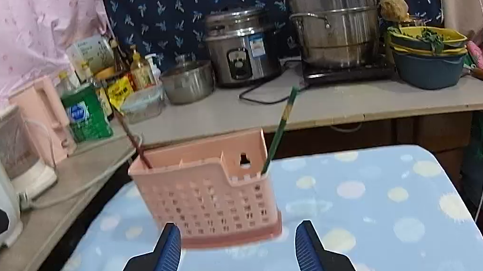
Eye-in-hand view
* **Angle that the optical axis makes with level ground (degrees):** 24°
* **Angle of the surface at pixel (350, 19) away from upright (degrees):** 8°
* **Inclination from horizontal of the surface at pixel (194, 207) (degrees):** 90°
